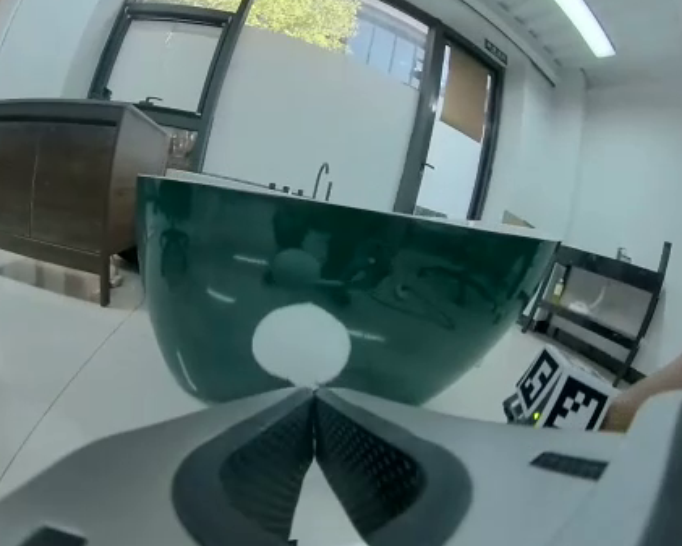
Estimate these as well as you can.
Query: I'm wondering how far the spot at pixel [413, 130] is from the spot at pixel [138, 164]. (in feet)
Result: 9 feet
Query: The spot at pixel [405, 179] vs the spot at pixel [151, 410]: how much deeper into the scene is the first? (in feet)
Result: 7 feet
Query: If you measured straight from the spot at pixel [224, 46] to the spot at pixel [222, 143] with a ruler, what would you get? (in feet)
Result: 3 feet
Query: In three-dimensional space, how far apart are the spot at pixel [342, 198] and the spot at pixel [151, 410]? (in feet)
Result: 8 feet
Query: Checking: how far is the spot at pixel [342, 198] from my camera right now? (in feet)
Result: 9 feet
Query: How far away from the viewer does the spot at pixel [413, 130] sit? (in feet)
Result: 9 feet
